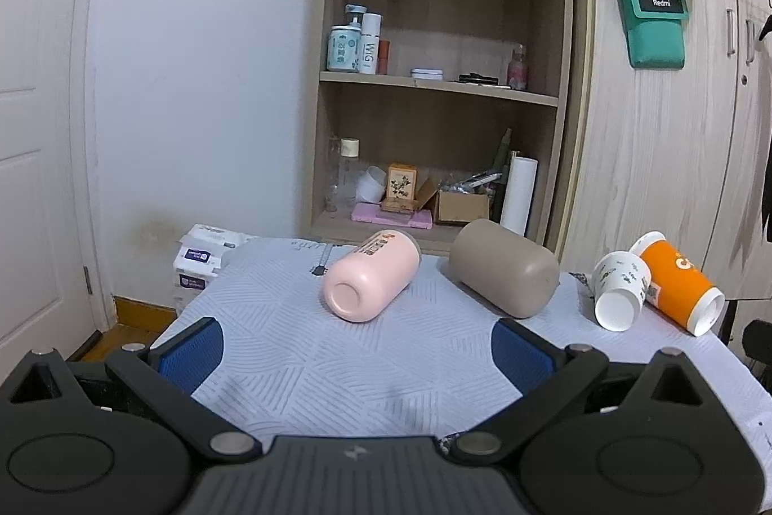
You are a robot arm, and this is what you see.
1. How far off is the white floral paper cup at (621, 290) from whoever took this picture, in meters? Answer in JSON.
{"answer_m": 0.365}
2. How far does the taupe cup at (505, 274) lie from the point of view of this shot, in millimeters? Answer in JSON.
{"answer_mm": 390}
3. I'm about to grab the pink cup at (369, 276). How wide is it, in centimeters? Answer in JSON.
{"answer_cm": 5.9}
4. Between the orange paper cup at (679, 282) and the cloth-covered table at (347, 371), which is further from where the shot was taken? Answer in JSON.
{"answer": "orange paper cup"}
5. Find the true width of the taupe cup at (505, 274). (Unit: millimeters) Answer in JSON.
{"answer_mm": 77}
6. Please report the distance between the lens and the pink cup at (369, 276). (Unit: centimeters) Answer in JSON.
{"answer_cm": 36.2}
